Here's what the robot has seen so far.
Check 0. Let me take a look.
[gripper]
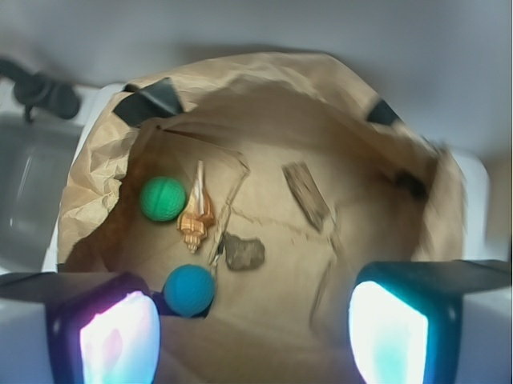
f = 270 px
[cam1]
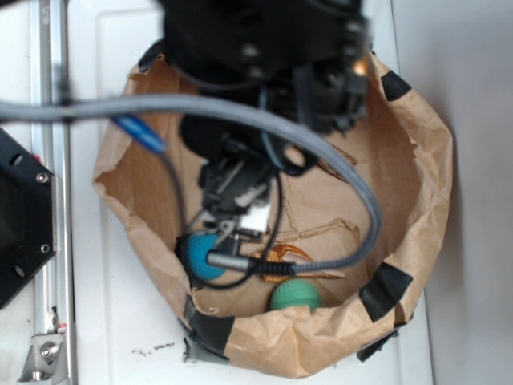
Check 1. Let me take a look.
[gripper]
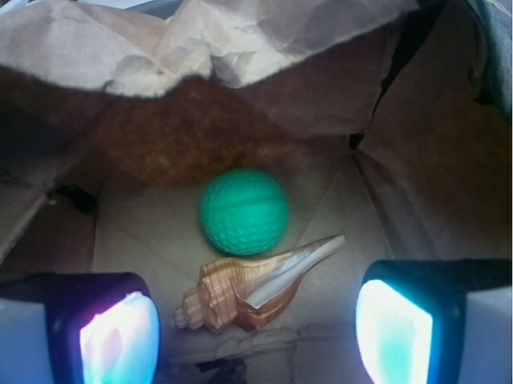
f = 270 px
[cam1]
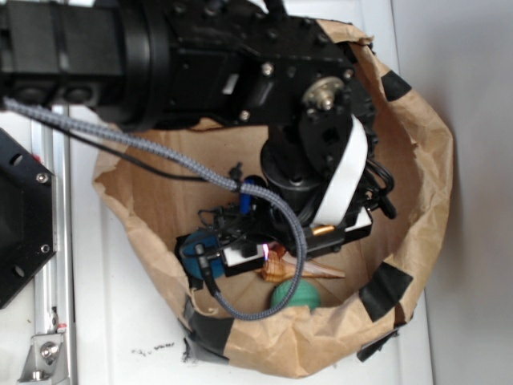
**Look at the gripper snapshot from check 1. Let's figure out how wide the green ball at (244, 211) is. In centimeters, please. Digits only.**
4.0

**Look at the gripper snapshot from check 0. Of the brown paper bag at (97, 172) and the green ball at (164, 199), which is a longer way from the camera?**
green ball

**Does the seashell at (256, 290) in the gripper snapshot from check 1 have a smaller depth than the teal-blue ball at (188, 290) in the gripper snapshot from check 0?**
Yes.

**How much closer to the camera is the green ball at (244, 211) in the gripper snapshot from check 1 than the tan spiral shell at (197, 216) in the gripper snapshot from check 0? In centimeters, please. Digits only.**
12.0

